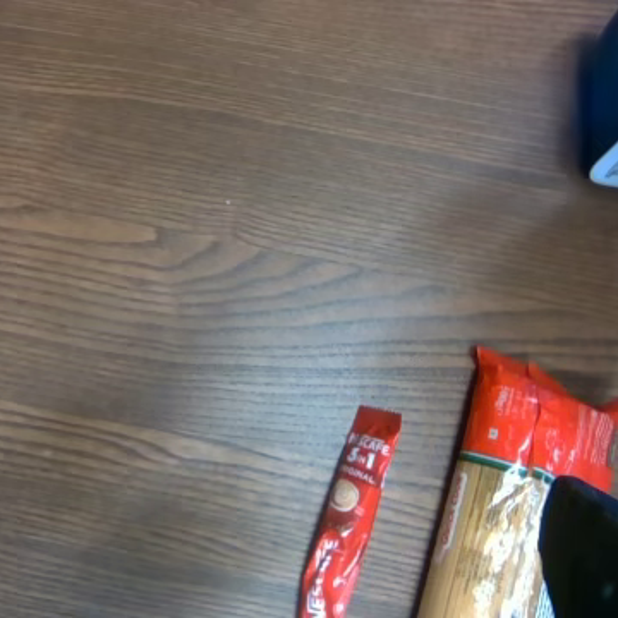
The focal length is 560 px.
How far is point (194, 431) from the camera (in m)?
0.329
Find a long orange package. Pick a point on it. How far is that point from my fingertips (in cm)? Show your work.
Where the fingertips would meet: pixel (234, 508), depth ≈ 9.5 cm
Long orange package: pixel (330, 577), depth ≈ 30.5 cm
Forward = object depth - fingertip depth = 30.5 - 9.5 = 21.0 cm
Right of the fingertips ≈ 5.0 cm
Down from the fingertips ≈ 11.3 cm
Total distance = √(forward² + right² + down²) = √(21.0² + 5.0² + 11.3²) = 24.4 cm
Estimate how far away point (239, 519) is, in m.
0.320
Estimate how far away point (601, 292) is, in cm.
36.1
